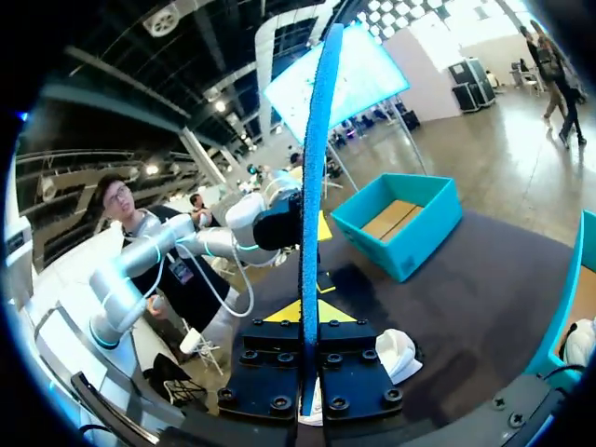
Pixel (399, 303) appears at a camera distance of 42.9cm.
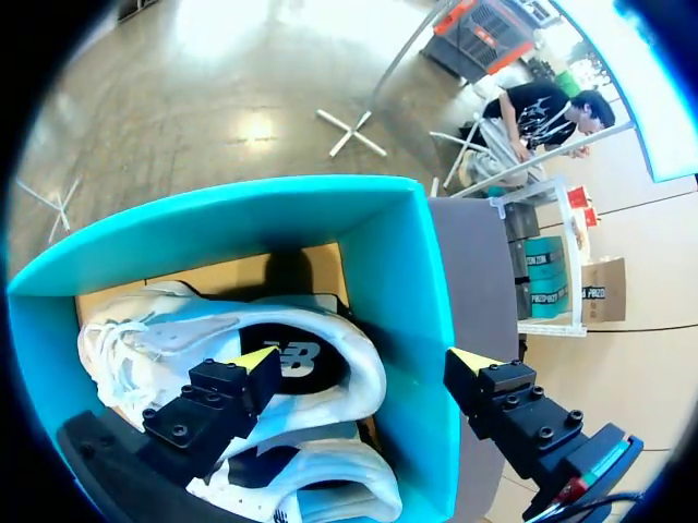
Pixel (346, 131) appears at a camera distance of 113.6cm.
